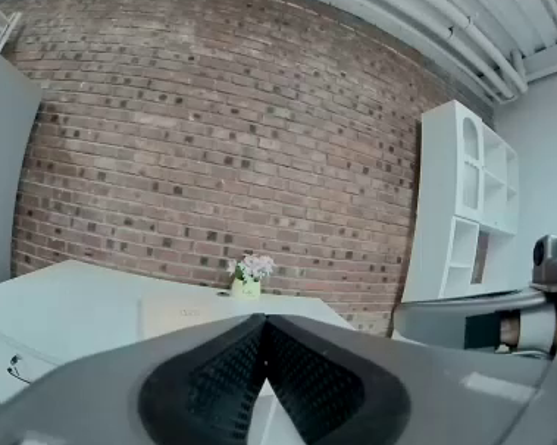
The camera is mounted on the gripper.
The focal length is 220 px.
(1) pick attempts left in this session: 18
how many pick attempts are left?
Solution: There are 18 pick attempts left.
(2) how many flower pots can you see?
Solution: There is one flower pot.
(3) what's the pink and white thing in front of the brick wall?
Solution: It's a bunch of flowers in a small pot.
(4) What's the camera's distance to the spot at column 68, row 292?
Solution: 510 mm
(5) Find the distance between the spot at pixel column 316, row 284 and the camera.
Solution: 1105 mm
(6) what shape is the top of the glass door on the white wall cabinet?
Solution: The top of the door panel is arched.
